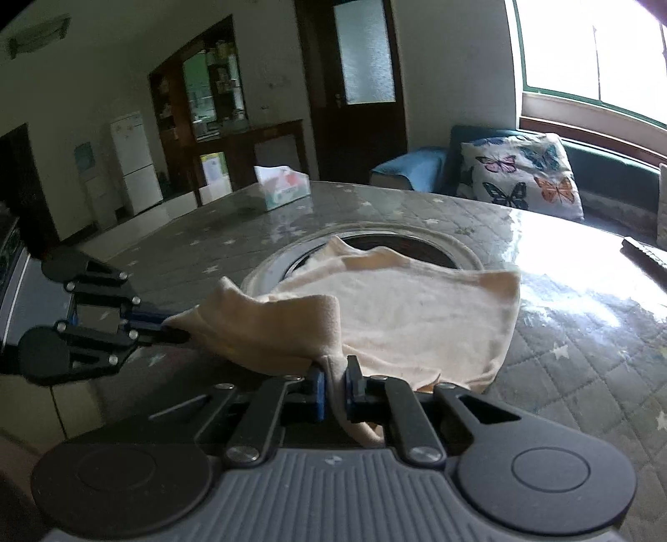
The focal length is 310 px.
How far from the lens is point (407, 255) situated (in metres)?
0.437

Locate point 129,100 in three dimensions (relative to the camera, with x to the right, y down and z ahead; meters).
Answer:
(-3.040, -2.812, 3.239)

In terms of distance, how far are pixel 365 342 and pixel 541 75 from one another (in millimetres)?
2789

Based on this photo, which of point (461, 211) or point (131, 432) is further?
point (461, 211)

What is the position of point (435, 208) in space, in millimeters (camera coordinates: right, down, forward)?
(202, -161, 579)

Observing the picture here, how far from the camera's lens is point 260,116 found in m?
2.611

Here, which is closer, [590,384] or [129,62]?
[590,384]

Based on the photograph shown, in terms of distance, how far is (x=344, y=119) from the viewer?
2.384m

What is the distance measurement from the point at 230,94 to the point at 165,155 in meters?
1.861

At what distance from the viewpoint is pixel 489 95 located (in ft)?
4.894

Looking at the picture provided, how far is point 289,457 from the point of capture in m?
0.056

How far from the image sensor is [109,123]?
2.962 meters

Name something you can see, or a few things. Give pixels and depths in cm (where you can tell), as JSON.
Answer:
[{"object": "metal ring", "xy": [466, 254]}, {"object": "round quilted table", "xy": [584, 367], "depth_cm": 22.4}]

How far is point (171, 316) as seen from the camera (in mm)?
241

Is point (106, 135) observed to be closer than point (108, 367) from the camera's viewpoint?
No

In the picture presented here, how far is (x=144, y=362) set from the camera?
1.023ft

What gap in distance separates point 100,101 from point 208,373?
197.26 inches

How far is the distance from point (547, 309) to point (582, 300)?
0.065m
